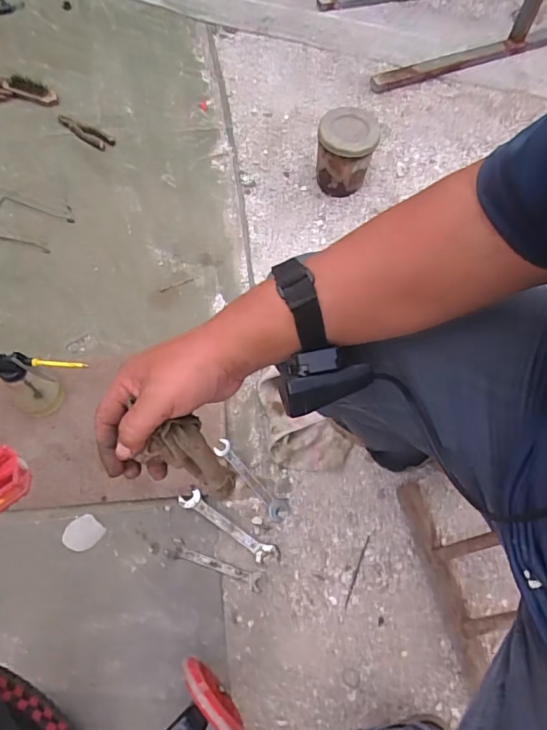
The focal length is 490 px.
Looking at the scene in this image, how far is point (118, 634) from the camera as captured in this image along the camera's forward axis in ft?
2.27

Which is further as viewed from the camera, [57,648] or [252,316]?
[57,648]

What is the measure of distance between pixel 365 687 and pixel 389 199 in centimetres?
92.9

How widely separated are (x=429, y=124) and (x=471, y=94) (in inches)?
5.41

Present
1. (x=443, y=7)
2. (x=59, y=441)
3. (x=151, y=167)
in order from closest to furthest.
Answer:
(x=59, y=441), (x=151, y=167), (x=443, y=7)

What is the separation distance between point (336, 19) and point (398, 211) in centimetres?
127.3

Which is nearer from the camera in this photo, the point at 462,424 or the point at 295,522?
the point at 462,424

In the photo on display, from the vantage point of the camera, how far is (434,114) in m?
1.18

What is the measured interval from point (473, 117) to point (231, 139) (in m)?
0.58

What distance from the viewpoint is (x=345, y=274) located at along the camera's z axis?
0.35 metres

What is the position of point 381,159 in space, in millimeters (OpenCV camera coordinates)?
(246, -470, 1117)

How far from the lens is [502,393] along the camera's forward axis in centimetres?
40.4

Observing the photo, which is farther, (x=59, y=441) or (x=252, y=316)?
(x=59, y=441)

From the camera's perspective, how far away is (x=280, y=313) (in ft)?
1.16

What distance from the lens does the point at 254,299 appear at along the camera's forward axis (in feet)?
1.20

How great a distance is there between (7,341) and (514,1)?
5.042ft

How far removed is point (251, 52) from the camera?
1.32 metres

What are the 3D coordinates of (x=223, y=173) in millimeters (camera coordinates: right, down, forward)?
(-114, -440, 1123)

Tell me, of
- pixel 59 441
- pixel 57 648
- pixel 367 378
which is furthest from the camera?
pixel 59 441

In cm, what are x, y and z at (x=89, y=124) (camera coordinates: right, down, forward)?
(-44.0, -57.5, 116.9)

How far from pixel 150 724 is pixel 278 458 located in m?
0.40

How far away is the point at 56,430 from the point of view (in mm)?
812

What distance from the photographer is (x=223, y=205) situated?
1086 mm
